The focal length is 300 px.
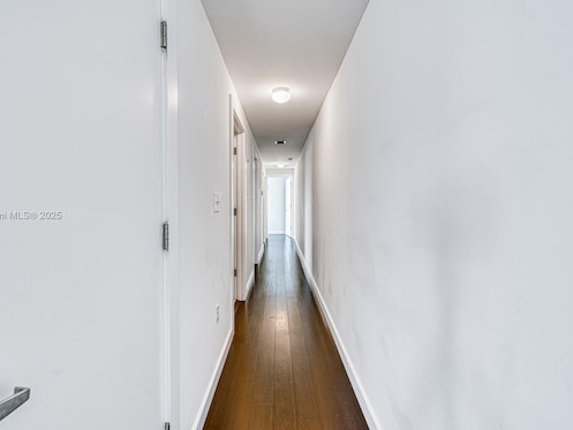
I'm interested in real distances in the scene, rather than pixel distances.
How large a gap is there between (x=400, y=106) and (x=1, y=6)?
1.31m

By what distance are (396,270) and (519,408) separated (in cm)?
71

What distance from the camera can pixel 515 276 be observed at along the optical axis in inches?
27.0

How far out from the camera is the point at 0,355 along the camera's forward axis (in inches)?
20.9

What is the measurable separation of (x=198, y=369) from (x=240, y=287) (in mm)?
2164

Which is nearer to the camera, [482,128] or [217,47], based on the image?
[482,128]

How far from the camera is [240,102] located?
341cm

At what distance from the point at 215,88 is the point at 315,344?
7.58 ft

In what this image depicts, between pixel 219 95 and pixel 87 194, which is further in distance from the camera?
pixel 219 95

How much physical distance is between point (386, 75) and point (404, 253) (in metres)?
0.90

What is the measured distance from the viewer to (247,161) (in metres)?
4.17

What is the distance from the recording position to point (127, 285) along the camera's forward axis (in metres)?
0.93

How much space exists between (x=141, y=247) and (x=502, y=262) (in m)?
1.07

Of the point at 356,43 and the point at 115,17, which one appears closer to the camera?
the point at 115,17

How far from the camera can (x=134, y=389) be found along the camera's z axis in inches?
38.0

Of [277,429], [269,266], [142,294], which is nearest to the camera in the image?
[142,294]

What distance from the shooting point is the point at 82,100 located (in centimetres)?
71

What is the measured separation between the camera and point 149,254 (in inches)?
42.6

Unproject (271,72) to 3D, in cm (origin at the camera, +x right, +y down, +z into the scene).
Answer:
(-14, -129, 271)

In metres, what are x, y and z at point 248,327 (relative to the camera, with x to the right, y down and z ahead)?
(-0.39, 1.16, 3.06)

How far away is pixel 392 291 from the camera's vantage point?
1.40 metres

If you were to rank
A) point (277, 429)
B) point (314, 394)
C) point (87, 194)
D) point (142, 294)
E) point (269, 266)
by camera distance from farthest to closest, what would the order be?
1. point (269, 266)
2. point (314, 394)
3. point (277, 429)
4. point (142, 294)
5. point (87, 194)

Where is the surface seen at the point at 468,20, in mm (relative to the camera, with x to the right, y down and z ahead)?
(519, -555, 862)
